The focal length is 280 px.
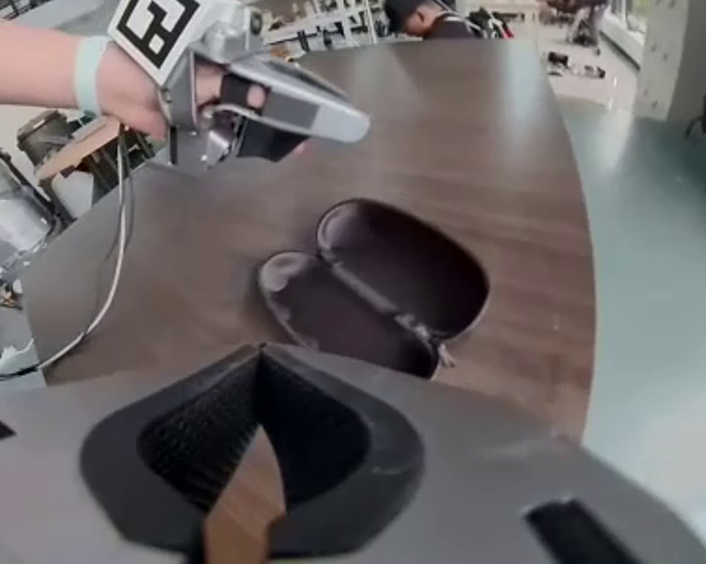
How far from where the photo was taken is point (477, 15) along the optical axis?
102.2 cm

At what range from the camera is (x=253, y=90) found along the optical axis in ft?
0.49

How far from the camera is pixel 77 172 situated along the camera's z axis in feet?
5.27

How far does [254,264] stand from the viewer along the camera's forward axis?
35.1cm

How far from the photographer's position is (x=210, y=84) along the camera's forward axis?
0.458 feet
